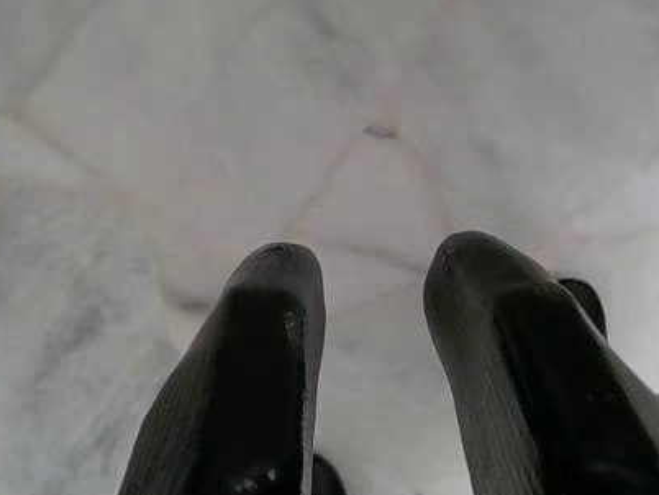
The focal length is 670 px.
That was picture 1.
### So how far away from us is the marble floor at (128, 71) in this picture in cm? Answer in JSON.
{"estimate_cm": 70.6}

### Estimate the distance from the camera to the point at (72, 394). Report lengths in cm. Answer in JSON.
{"estimate_cm": 67.2}

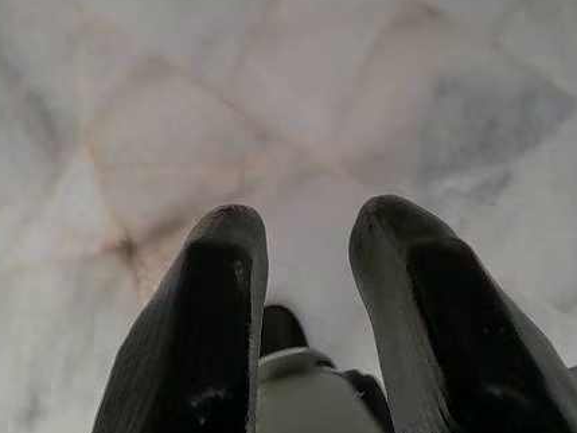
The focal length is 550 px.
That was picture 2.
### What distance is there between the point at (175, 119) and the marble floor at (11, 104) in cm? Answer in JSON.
{"estimate_cm": 20.9}

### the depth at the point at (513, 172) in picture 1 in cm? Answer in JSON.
{"estimate_cm": 68.2}

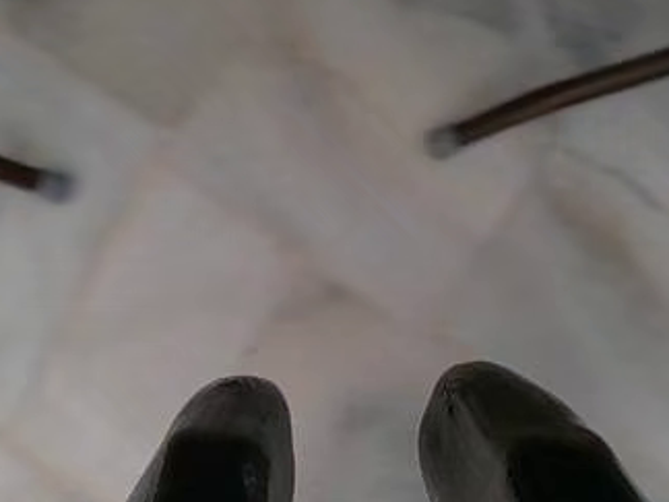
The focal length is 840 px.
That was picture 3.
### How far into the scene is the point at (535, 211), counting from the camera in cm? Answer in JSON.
{"estimate_cm": 73.5}

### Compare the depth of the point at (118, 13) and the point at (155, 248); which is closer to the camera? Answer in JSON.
{"estimate": "point at (155, 248)"}

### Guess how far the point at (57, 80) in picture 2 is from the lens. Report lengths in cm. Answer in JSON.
{"estimate_cm": 67.5}

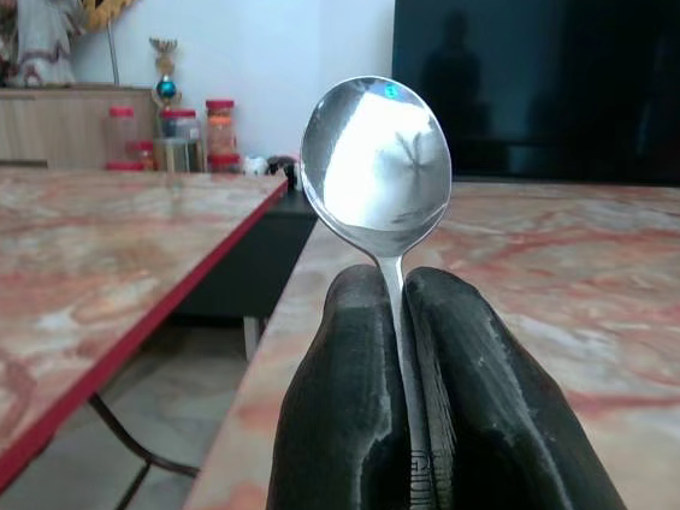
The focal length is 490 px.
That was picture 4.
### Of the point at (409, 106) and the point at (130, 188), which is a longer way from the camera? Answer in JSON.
{"estimate": "point at (130, 188)"}

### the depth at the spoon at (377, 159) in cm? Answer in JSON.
{"estimate_cm": 12.5}

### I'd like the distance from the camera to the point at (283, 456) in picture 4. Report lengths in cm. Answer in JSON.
{"estimate_cm": 6.1}

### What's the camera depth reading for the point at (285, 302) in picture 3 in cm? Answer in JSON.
{"estimate_cm": 69.0}

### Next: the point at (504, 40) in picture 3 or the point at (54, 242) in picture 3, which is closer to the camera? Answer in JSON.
{"estimate": "point at (54, 242) in picture 3"}

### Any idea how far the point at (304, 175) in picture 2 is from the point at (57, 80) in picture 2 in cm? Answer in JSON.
{"estimate_cm": 33.6}

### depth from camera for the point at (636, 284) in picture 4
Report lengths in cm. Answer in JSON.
{"estimate_cm": 46.0}

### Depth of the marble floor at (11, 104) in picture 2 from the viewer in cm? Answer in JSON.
{"estimate_cm": 67.0}

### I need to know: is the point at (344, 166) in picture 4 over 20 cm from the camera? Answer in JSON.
{"estimate": false}

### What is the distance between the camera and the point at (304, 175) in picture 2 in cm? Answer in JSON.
{"estimate_cm": 67.8}

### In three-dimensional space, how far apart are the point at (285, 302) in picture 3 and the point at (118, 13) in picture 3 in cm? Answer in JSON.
{"estimate_cm": 34.2}

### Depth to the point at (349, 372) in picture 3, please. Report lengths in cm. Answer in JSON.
{"estimate_cm": 67.5}

